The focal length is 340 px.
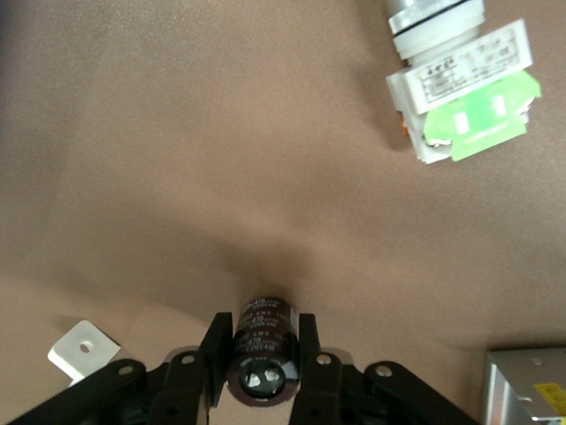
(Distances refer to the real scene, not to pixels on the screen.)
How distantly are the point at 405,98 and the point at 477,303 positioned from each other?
11.0cm

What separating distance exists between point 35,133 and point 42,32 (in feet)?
0.136

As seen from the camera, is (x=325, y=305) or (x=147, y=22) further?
(x=325, y=305)

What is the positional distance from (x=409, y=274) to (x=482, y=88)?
3.51 inches

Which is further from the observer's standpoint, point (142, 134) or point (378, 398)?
point (142, 134)

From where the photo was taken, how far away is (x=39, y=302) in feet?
0.591

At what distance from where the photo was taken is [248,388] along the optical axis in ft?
0.446

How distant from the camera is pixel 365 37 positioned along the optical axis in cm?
12.9

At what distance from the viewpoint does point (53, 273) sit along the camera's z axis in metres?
0.173

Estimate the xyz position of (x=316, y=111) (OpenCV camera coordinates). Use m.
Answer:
(0.012, -0.043, 0.139)

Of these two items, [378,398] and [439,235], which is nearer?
[378,398]

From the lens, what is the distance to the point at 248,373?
0.134 m

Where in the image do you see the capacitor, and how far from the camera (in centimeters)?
(263,350), 13.4 centimeters

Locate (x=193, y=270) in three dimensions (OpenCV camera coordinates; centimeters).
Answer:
(-4.5, 2.7, 16.8)

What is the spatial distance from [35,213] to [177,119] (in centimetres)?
8.6

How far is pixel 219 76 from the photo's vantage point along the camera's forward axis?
5.38 inches

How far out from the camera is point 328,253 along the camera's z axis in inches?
6.34

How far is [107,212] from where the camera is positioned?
160mm
